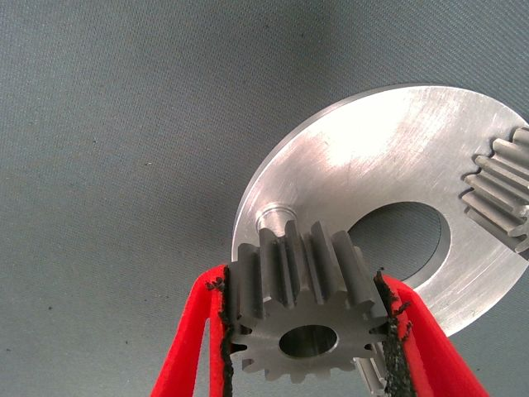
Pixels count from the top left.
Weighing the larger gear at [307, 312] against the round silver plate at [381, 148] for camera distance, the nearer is the larger gear.
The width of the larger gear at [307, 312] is 4 cm.
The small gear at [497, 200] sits 11 cm from the camera.
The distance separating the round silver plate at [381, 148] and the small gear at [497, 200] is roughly 5 cm.
